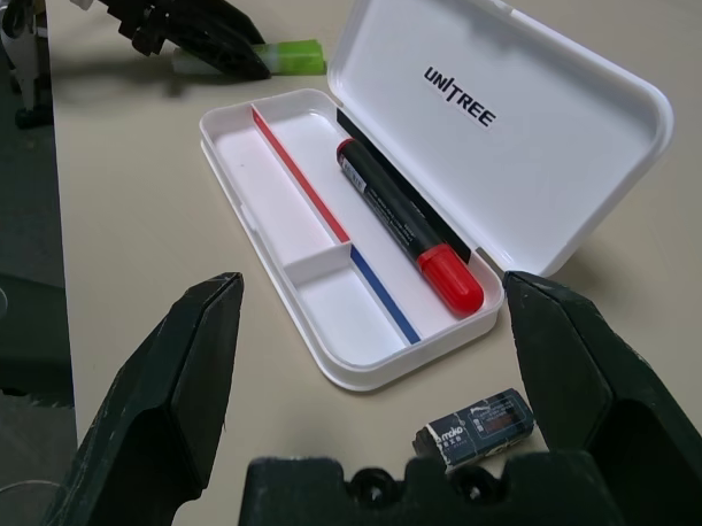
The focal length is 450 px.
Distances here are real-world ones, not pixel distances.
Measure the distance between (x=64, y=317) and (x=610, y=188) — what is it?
1.387 ft

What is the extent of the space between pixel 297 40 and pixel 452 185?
0.614 ft

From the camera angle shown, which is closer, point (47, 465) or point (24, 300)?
point (24, 300)

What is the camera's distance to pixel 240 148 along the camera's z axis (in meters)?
0.271

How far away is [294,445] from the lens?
0.164 metres

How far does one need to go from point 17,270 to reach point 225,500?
53.08 inches

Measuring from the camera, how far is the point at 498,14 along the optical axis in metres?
0.208

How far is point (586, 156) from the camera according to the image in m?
0.179

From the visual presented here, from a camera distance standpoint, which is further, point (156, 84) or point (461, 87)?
point (156, 84)

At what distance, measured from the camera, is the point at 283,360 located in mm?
186

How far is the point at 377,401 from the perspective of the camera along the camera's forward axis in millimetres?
177

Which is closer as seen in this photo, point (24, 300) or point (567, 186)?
point (567, 186)

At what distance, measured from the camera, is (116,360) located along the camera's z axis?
0.181 m

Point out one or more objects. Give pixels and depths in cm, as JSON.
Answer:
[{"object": "red marker", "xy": [409, 217], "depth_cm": 22.2}, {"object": "tiny dark grey block", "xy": [480, 424], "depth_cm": 16.0}]

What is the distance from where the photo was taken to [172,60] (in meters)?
0.322

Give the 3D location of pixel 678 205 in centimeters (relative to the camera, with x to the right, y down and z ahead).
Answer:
(18.8, -3.3, 26.2)

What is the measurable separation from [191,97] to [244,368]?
0.213 meters

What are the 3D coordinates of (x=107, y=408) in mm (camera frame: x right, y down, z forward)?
(-40, 24, 72)
